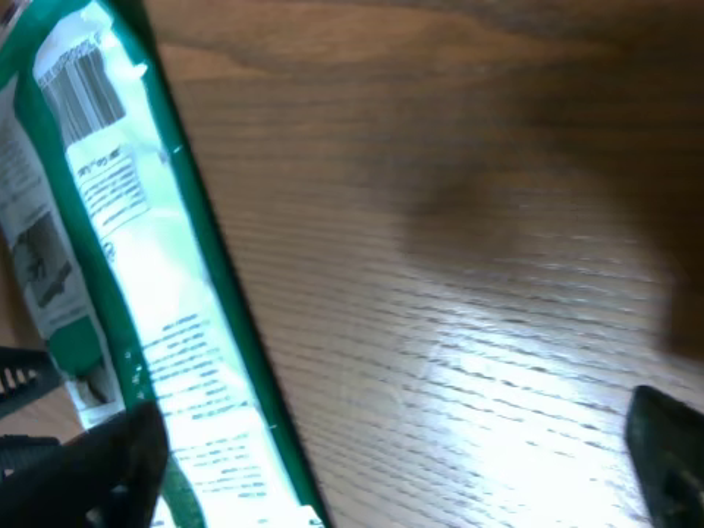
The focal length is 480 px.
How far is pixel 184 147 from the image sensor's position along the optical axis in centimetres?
17.8

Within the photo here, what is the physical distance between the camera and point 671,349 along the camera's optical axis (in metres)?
0.102

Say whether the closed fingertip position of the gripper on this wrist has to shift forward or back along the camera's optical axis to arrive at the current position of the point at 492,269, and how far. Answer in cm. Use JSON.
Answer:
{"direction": "forward", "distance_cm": 2.8}

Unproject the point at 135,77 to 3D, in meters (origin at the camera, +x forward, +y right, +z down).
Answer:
(0.178, -0.078, -0.068)

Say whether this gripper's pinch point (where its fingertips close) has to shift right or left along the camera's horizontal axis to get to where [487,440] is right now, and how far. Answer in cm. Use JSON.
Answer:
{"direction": "right", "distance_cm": 3.2}

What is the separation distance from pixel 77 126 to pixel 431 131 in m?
0.146

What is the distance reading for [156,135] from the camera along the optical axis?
0.177 meters

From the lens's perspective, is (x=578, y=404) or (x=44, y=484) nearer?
(x=44, y=484)

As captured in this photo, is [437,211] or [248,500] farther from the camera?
[248,500]

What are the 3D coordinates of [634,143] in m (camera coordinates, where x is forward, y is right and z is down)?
(0.100, 0.062, -0.027)

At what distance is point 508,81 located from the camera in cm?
11.2

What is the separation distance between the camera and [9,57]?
218 millimetres

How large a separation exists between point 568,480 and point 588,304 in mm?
48

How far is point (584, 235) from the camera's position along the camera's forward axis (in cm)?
10.8

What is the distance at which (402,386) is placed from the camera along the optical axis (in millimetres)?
144

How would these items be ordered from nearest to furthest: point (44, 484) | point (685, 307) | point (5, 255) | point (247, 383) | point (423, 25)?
point (44, 484) → point (685, 307) → point (423, 25) → point (247, 383) → point (5, 255)

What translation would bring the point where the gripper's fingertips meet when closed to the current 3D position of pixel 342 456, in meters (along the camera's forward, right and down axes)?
(0.068, -0.010, 0.031)

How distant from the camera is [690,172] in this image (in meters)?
0.095

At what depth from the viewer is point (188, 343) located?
0.183 metres

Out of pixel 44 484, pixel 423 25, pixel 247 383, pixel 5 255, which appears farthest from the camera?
pixel 5 255

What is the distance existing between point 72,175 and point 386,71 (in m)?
0.142

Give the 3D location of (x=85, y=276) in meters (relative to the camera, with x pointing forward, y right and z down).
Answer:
(0.206, -0.111, 0.005)

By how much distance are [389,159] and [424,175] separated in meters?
0.012

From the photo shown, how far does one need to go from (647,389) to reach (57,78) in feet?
0.740

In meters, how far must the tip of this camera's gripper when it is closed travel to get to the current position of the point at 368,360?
0.055

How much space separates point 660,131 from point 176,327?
16.7cm

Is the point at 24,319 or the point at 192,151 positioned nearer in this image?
the point at 192,151
